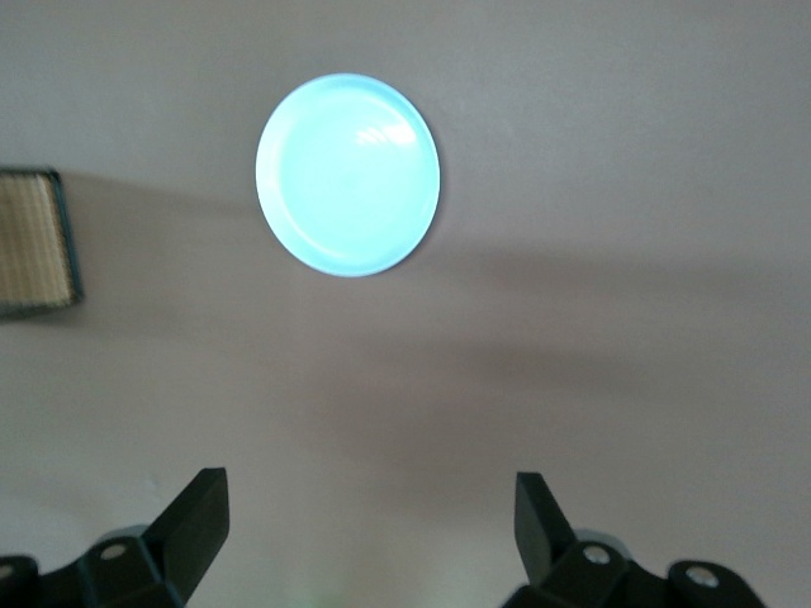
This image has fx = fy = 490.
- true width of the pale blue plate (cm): 18.4
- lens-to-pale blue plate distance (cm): 47.4
